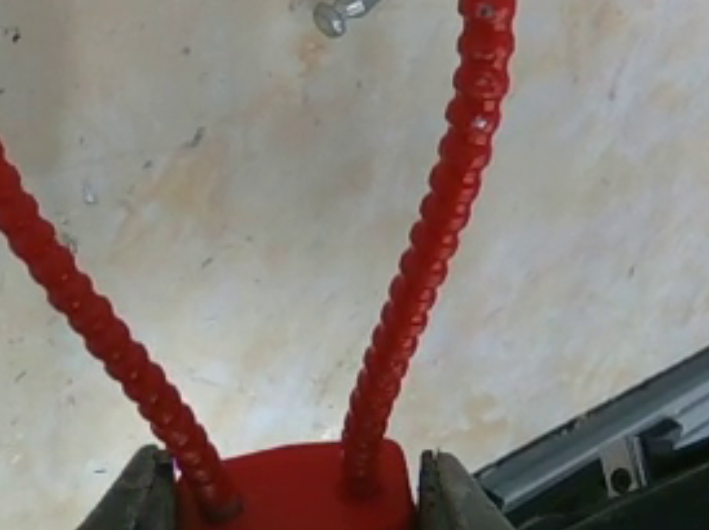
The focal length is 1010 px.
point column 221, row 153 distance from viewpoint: 25.8cm
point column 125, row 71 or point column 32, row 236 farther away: Point column 125, row 71
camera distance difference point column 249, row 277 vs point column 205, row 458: 16.0cm
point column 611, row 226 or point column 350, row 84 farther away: Point column 611, row 226
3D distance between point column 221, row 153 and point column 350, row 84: 4.6cm
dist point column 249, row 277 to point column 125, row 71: 8.1cm
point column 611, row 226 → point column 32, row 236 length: 36.2cm
